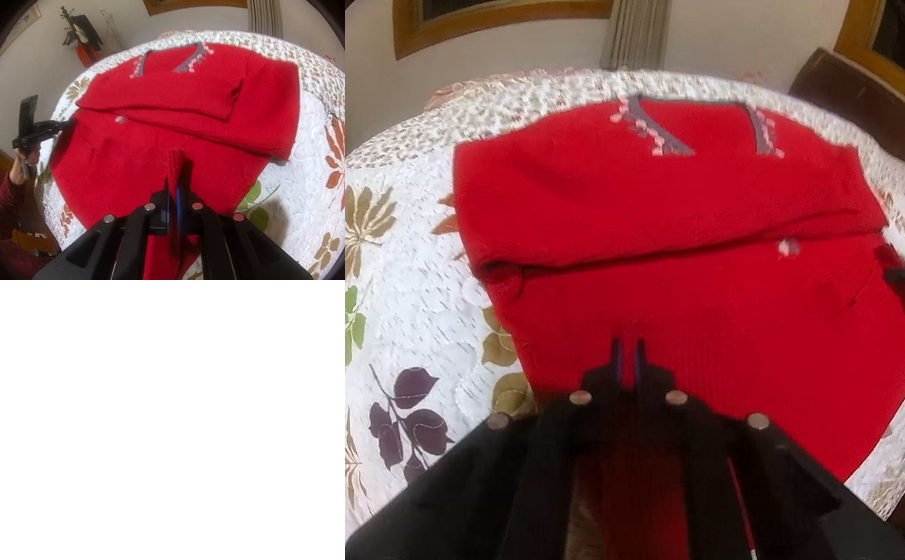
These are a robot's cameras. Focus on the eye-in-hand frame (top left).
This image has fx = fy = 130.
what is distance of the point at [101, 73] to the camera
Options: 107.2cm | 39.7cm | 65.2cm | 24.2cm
39.7cm
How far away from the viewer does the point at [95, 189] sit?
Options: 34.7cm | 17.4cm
17.4cm
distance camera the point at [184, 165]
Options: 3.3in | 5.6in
5.6in
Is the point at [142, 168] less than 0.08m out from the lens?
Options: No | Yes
No
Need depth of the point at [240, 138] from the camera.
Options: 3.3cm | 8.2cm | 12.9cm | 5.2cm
12.9cm
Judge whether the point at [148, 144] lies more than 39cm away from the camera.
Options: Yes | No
No
